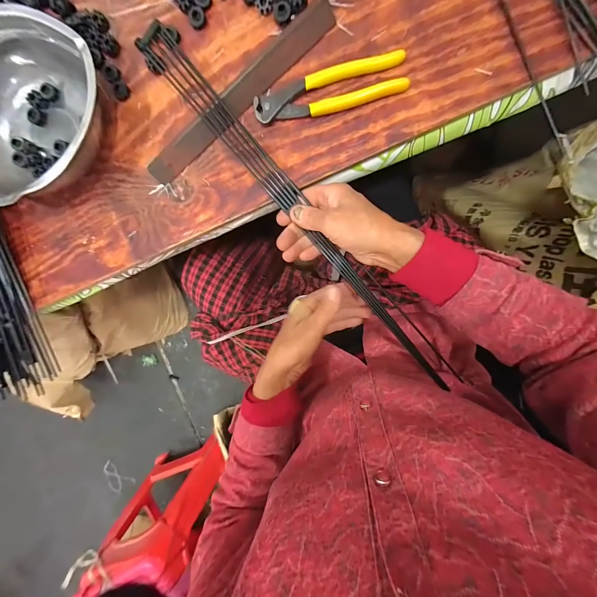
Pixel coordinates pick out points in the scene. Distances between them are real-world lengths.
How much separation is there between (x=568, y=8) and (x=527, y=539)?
45.5 centimetres

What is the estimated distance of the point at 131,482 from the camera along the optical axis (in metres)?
1.408

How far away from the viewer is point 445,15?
28.9 cm

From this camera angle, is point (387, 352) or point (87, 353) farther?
point (87, 353)

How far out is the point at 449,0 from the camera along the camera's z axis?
287 mm

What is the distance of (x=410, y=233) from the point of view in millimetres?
260

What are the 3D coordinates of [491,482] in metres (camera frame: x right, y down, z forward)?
(0.119, 0.114, 0.171)

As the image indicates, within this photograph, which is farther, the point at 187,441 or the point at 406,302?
the point at 187,441

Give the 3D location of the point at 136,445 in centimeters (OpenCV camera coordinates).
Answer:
(-89.1, 80.6, 151.5)

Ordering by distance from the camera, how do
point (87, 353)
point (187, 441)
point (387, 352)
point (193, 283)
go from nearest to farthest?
point (387, 352) → point (193, 283) → point (87, 353) → point (187, 441)

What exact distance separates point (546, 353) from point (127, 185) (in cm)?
50.0

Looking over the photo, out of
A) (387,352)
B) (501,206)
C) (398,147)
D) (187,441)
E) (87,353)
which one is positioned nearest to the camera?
(398,147)

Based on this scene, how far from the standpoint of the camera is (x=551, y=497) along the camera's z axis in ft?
0.490

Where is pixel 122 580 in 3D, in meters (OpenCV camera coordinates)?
(-0.505, 0.810, 0.790)

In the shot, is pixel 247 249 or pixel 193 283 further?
pixel 247 249

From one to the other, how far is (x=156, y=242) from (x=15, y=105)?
0.243m

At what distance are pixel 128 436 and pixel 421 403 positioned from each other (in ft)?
5.757

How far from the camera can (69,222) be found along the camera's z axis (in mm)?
368

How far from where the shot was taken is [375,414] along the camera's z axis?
26.8cm

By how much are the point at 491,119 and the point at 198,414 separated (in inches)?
55.37

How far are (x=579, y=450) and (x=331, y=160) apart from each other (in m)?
0.344

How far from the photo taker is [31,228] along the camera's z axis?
1.238 feet

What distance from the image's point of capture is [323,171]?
0.322 meters
